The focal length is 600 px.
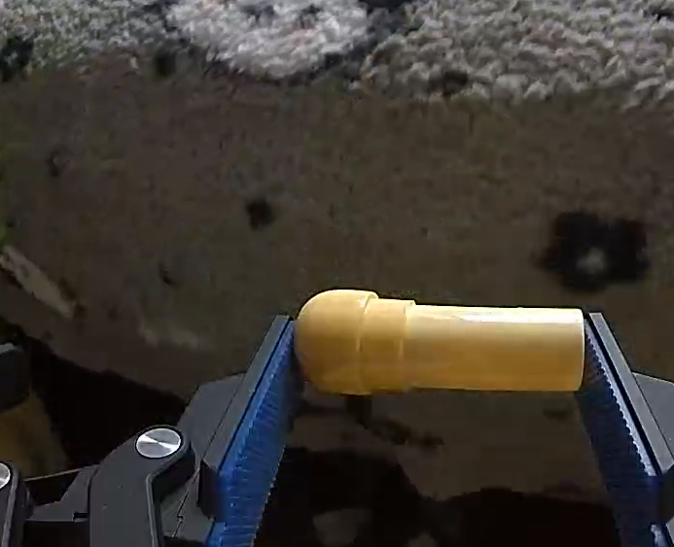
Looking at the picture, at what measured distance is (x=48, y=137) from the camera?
0.714 ft

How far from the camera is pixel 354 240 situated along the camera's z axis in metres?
0.18

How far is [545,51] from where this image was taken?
0.15 metres

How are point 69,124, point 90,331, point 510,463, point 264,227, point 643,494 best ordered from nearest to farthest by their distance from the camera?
point 643,494, point 264,227, point 69,124, point 510,463, point 90,331

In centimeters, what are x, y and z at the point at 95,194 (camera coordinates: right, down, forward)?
(-9.4, -2.7, 21.7)

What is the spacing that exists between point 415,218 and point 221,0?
10.6 cm

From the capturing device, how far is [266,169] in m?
0.18

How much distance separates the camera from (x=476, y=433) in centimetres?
23.2

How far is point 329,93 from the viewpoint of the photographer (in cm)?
17.0

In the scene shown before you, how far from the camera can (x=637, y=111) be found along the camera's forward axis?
5.46 inches

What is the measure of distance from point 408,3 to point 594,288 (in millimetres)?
103

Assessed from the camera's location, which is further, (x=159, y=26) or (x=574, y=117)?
(x=159, y=26)

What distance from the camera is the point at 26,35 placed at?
0.741ft

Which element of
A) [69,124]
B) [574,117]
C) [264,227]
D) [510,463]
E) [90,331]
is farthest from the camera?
[90,331]

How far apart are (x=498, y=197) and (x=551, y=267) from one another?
0.03 metres

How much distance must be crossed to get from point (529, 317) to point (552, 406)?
0.348 ft

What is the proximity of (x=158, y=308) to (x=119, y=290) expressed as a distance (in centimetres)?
2.1

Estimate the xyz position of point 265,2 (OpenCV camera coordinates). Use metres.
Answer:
(-0.027, -0.091, 0.188)

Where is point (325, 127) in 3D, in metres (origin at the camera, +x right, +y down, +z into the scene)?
(-0.004, -0.042, 0.171)

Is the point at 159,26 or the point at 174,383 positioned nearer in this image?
the point at 159,26

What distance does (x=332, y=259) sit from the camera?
185 millimetres

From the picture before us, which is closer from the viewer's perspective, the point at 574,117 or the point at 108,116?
the point at 574,117

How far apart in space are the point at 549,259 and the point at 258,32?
11.6 centimetres
